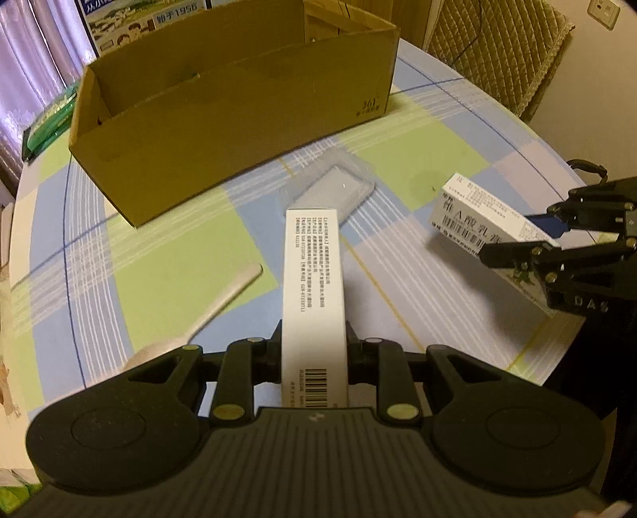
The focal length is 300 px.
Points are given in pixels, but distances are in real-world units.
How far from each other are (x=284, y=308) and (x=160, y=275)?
19.8 cm

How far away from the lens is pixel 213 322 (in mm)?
235

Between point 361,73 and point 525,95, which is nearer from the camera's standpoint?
point 361,73

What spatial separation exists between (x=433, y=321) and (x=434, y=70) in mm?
444

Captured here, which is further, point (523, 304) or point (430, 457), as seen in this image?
point (523, 304)

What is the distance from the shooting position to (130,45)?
26.0cm

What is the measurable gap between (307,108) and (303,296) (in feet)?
0.771

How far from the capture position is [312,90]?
26.2cm

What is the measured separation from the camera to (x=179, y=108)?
0.203 metres

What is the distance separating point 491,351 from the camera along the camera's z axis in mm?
217

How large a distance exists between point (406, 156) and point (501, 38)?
71.4 centimetres

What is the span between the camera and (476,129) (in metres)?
0.351

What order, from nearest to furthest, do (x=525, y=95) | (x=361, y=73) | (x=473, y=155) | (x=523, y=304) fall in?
(x=523, y=304) < (x=361, y=73) < (x=473, y=155) < (x=525, y=95)

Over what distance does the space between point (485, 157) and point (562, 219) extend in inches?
8.32

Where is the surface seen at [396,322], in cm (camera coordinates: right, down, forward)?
(6.5, 5.5, 23.4)

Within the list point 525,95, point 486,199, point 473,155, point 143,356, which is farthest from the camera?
point 525,95

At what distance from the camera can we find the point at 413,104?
371 mm

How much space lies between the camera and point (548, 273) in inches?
4.86

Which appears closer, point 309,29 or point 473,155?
point 473,155

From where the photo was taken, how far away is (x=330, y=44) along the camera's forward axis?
222 millimetres

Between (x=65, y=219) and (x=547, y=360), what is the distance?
1.902ft

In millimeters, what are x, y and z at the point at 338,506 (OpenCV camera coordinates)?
(3, 41, 35)

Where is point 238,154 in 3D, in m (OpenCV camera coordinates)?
(-0.080, -0.102, 0.283)
